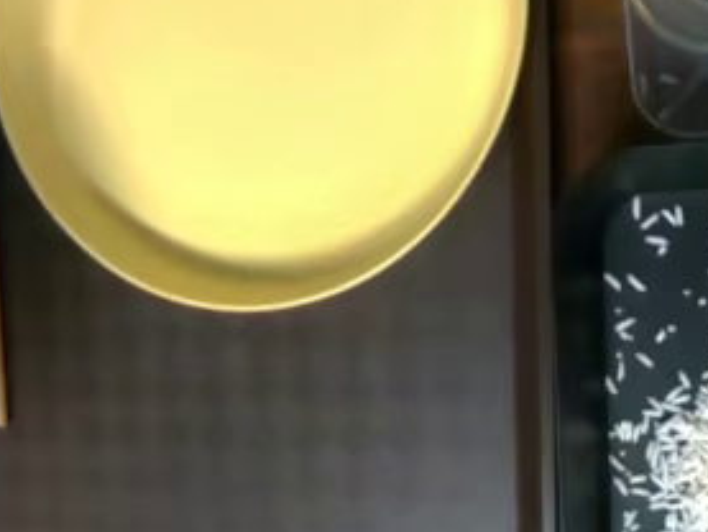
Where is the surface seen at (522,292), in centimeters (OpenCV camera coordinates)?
(5.4, 0.8, 26.0)

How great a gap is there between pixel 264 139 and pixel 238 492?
0.408 feet

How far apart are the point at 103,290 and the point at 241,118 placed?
8.3 centimetres

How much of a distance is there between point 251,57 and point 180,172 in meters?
0.047

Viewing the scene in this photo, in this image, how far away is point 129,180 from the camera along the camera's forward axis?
0.313 meters

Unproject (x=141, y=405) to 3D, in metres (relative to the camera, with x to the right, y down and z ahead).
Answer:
(-0.076, 0.052, 0.316)

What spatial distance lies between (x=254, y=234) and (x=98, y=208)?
0.058 metres

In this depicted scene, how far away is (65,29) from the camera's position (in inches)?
12.52

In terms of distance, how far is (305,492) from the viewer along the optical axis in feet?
0.956

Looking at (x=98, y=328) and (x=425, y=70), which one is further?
(x=98, y=328)

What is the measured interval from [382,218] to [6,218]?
0.492ft

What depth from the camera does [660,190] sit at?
243mm

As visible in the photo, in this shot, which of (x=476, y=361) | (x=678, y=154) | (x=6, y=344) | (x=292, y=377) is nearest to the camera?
(x=678, y=154)

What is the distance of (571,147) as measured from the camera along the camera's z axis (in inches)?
10.02

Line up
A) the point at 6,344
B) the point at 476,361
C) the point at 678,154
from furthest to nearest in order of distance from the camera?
the point at 6,344 > the point at 476,361 > the point at 678,154

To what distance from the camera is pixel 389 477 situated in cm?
27.9

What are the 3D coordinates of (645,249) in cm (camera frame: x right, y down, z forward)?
(8.9, -0.5, 24.6)

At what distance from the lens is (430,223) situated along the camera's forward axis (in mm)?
258

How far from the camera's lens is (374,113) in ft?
0.910

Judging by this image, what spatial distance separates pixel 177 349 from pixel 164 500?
2.23 inches

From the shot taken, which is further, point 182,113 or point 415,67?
point 182,113

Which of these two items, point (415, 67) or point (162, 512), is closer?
point (415, 67)

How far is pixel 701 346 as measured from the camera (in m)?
0.239
